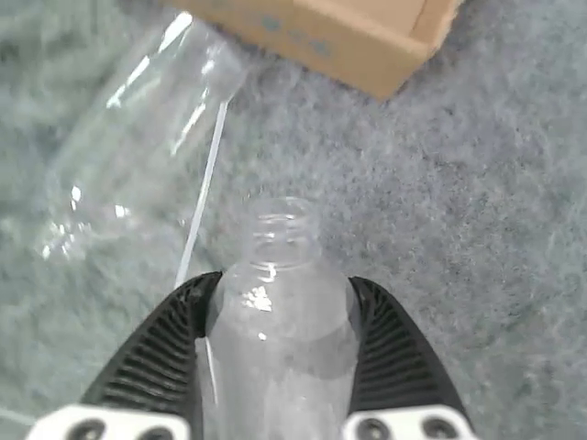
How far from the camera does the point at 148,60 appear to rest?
7.86 inches

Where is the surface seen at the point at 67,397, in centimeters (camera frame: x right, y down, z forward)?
(-10.5, 8.4, 19.6)

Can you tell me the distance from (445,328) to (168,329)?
0.143 metres

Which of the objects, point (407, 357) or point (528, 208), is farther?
point (528, 208)

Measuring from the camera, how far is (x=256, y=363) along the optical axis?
122 mm

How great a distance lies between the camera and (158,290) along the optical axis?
198mm

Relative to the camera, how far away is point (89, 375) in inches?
7.73

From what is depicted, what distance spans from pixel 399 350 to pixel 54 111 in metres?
0.193

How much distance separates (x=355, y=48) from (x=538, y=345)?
0.534ft

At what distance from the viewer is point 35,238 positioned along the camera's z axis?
0.654 feet

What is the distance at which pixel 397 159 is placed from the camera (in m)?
0.201

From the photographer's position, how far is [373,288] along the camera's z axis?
12.3 centimetres

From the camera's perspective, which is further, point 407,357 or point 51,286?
point 51,286

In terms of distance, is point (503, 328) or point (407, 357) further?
point (503, 328)

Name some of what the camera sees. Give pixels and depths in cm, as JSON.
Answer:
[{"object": "uncapped bottle", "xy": [280, 331], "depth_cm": 12.1}]

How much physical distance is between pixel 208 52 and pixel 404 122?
100 mm

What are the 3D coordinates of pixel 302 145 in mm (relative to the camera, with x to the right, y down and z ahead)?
(6, -35, 200)

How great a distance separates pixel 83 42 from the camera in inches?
7.97
